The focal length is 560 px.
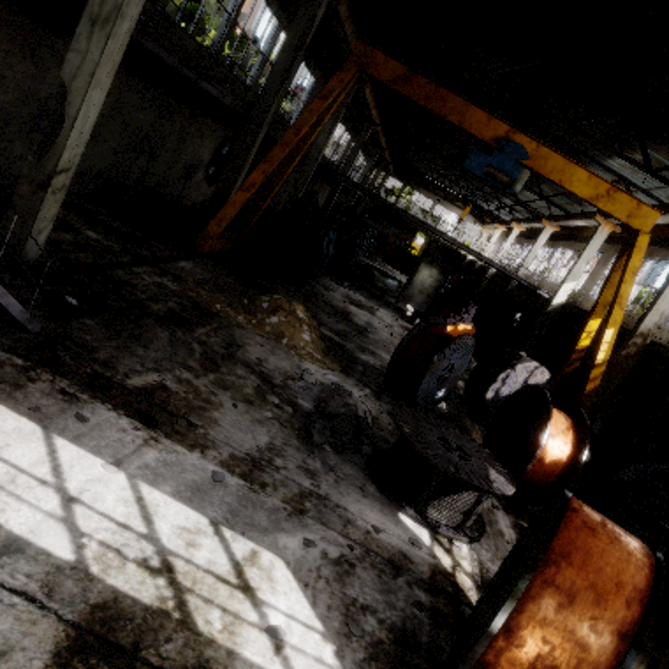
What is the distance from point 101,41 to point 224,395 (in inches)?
207

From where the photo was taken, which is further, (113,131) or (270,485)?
(113,131)

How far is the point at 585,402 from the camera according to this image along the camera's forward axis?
581 inches

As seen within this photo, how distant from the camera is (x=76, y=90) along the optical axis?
8.30 meters

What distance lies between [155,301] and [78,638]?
737cm

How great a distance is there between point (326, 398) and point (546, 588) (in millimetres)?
6130

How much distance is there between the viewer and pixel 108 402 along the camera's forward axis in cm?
662

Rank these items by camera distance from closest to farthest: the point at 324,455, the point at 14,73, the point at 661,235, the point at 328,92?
the point at 324,455 < the point at 14,73 < the point at 328,92 < the point at 661,235

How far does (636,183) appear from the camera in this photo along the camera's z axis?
2289cm

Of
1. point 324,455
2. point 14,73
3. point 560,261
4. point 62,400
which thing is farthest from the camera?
point 560,261

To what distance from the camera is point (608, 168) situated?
75.3ft

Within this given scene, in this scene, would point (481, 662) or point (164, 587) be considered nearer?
point (481, 662)

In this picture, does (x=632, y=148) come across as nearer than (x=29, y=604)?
No

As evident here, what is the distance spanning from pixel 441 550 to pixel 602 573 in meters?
3.37

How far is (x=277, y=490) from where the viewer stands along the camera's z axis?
6.66m

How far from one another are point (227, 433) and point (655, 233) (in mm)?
25256

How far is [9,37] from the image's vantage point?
10.6 metres

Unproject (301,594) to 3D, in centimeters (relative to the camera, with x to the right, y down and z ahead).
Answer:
(-29, 243, 522)

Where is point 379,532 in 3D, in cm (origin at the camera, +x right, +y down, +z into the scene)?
(57, 245, 688)

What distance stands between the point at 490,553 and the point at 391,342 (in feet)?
34.9

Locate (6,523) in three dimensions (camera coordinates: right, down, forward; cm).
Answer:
(-247, 144, 437)

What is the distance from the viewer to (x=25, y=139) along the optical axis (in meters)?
12.3

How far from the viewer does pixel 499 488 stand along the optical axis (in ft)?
25.5
